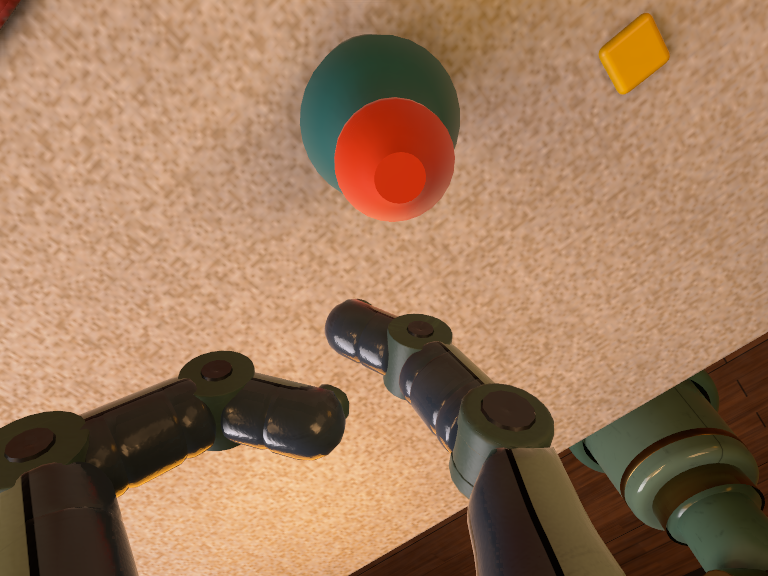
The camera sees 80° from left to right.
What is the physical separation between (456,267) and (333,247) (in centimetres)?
10.2

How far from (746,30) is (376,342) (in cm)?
38.0

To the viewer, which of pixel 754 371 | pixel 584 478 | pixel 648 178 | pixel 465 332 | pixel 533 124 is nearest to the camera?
pixel 533 124

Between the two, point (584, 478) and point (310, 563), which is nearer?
point (310, 563)

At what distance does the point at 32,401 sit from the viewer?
1.365 ft

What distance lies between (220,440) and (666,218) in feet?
1.321

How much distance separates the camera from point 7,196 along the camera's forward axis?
328 millimetres

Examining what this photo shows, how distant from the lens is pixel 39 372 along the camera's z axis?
15.81 inches

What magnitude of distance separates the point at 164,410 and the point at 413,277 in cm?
32.7

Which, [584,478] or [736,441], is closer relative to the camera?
[736,441]

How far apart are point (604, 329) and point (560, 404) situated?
93 mm

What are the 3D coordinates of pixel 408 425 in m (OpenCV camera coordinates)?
(0.025, 0.138, 0.463)

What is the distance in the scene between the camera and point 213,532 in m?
0.522

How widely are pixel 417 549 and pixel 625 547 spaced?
899 mm

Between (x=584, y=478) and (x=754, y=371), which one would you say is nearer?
(x=754, y=371)

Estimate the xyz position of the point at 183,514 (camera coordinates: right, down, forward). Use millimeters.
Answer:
(-219, 247, 504)

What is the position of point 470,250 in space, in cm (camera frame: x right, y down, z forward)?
(7.0, -3.0, 37.3)

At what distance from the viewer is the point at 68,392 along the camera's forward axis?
1.358ft

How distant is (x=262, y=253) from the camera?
362 millimetres

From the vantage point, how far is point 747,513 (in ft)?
1.721

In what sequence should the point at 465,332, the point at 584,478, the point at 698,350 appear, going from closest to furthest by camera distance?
1. the point at 465,332
2. the point at 698,350
3. the point at 584,478

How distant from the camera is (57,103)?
30.1 cm

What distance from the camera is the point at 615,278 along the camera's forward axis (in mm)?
396
